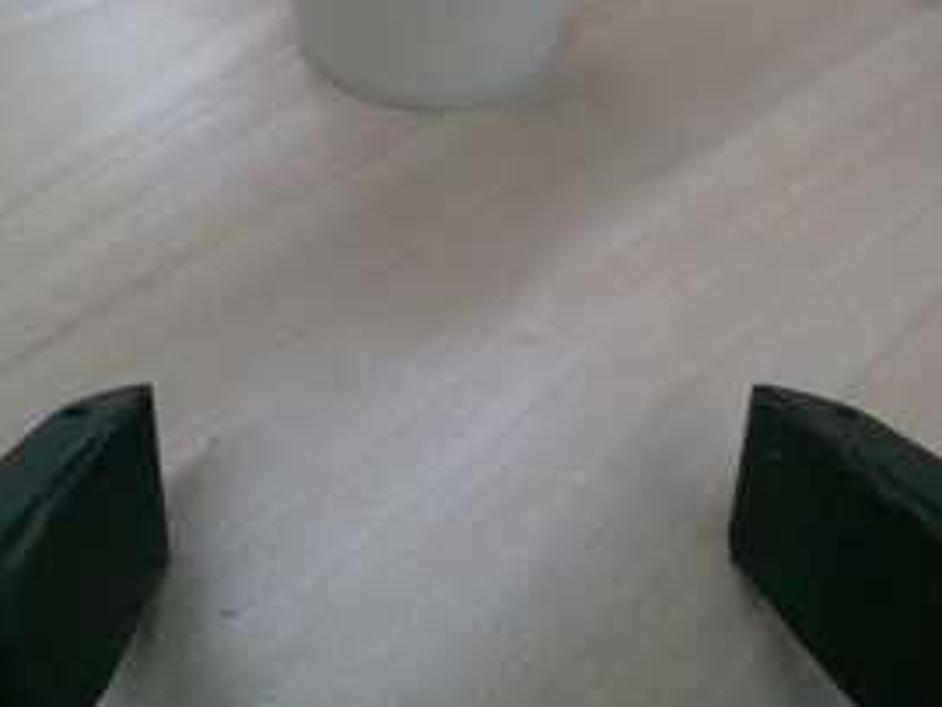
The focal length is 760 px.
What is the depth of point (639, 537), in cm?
10.6
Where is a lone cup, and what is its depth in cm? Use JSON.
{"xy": [428, 29], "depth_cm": 13.3}
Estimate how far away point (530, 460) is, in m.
0.112
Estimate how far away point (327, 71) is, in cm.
15.1
